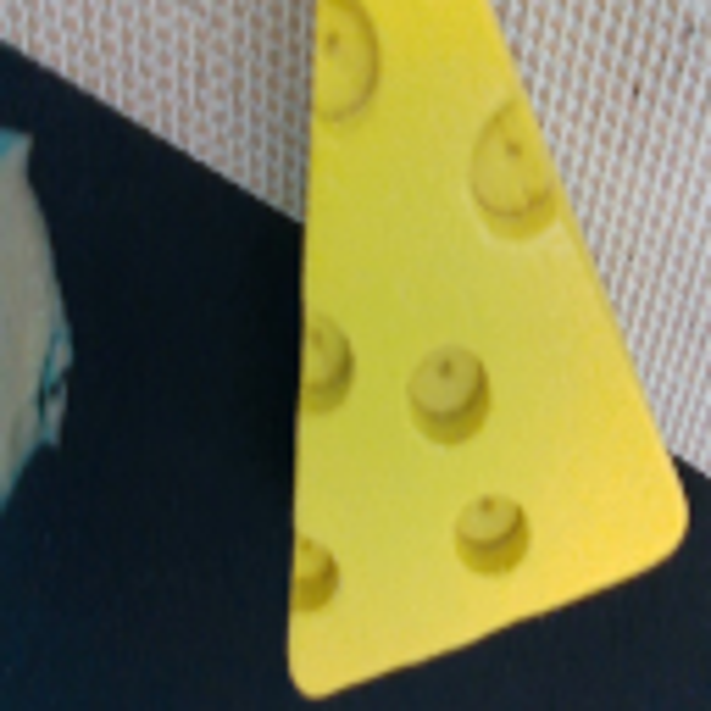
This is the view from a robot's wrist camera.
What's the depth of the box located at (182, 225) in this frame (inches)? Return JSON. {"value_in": null}
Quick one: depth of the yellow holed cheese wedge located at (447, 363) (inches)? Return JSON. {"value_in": 3}
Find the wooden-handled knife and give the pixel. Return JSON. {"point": null}
